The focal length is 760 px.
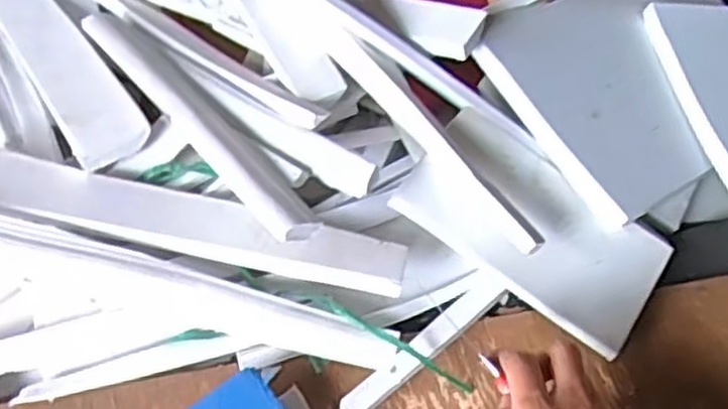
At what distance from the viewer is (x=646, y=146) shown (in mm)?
520

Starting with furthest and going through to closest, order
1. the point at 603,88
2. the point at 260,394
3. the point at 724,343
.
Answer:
the point at 603,88 > the point at 724,343 > the point at 260,394

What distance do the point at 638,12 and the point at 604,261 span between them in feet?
0.72

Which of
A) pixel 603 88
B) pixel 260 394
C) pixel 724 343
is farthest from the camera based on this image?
pixel 603 88

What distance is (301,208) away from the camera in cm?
42.8

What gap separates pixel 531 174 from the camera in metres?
0.49

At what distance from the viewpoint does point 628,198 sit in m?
0.51

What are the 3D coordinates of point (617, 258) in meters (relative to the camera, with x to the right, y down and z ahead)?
(0.158, 0.034, 0.475)

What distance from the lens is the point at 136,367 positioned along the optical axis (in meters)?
0.46

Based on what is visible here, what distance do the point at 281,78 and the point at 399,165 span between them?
3.95 inches

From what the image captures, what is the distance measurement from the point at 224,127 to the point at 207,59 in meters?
0.09

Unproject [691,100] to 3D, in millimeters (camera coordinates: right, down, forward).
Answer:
(229, -73, 533)

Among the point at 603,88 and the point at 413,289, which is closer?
the point at 413,289

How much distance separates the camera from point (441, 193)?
1.580ft

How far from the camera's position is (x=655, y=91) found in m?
0.54

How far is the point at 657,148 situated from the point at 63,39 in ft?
1.43

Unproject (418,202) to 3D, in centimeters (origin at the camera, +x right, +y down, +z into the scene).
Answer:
(3.5, -0.1, 48.1)

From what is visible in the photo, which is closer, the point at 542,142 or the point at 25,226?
the point at 25,226

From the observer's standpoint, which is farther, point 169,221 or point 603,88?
point 603,88

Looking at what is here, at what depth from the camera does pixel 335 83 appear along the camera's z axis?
19.65 inches

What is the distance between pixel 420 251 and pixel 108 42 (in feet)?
0.91

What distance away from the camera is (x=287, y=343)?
1.503 ft

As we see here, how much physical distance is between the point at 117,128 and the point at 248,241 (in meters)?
0.11
